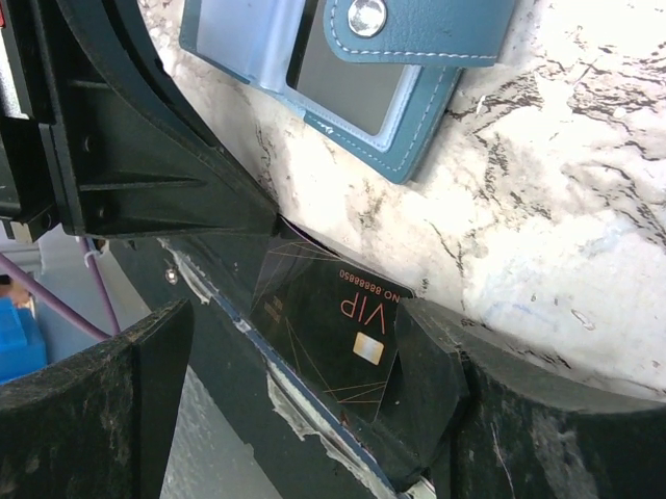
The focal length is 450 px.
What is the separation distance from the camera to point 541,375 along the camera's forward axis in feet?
0.276

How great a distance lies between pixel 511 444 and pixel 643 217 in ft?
0.215

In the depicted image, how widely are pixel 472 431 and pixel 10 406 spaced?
7.5 centimetres

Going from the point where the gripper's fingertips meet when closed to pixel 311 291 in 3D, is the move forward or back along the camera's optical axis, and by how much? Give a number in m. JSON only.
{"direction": "forward", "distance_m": 0.033}

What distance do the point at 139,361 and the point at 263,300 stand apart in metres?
0.109

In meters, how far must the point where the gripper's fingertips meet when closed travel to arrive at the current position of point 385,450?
0.066

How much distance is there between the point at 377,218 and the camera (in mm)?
160

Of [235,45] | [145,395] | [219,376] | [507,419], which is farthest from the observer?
[219,376]

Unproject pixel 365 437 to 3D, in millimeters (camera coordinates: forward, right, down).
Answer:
(174, 12, 72)

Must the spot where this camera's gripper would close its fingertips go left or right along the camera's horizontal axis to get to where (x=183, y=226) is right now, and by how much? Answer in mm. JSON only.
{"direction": "left", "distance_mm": 52}

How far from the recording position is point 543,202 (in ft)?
0.386

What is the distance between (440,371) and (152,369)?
0.068 meters

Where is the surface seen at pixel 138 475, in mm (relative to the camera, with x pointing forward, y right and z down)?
(99, -44, 51)

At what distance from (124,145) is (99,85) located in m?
0.024

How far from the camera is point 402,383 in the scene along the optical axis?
15.7 cm

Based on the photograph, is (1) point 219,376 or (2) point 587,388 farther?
(1) point 219,376

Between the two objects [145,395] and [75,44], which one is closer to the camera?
[145,395]

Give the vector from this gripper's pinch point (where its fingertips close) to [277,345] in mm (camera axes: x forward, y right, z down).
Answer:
(54, -13, 24)

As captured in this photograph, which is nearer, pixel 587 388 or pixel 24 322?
pixel 587 388

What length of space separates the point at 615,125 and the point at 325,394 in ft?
0.451

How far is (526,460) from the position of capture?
0.063 metres

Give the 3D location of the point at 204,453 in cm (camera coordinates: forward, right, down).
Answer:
(28.1, -8.2, 13.0)

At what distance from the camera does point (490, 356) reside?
95 millimetres

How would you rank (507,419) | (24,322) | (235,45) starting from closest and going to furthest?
(507,419) → (235,45) → (24,322)

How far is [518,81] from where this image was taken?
0.119 m

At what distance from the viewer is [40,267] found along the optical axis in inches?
25.39

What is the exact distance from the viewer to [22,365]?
61.5 centimetres
